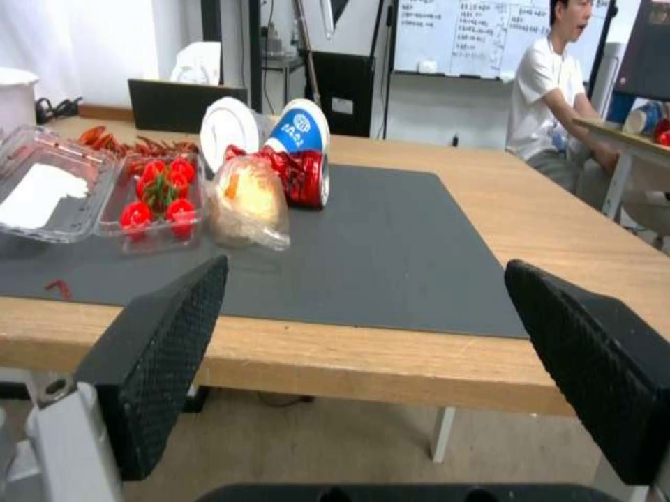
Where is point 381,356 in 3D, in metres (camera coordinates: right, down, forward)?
(0.031, 0.052, 0.231)

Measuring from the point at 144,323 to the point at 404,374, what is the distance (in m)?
0.18

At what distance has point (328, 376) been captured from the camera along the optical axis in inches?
8.73

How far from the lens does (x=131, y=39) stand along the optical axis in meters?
0.72

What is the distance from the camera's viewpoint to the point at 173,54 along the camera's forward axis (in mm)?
840

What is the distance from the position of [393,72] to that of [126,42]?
2.04 m

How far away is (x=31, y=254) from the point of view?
306 millimetres

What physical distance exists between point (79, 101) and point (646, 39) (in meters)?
1.57

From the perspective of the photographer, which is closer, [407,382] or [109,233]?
[407,382]

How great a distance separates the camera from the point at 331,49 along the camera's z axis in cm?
256.6

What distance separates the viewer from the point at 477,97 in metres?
2.71

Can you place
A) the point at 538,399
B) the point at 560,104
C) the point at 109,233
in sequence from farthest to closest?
the point at 560,104, the point at 109,233, the point at 538,399

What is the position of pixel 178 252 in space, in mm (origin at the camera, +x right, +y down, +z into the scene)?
(-151, -2, 324)

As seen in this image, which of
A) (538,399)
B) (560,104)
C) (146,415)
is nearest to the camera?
(146,415)

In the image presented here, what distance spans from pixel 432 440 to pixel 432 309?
35.28 inches

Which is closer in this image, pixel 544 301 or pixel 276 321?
pixel 544 301

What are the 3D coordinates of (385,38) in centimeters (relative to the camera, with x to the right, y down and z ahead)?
(36.2, -118.6, 248.1)

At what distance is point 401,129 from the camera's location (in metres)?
2.82

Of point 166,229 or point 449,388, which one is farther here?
point 166,229

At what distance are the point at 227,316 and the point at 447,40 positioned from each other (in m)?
2.54

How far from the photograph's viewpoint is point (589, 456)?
1.09m

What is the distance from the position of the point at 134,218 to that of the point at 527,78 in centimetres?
193.1

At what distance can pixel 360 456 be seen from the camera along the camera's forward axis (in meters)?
1.04
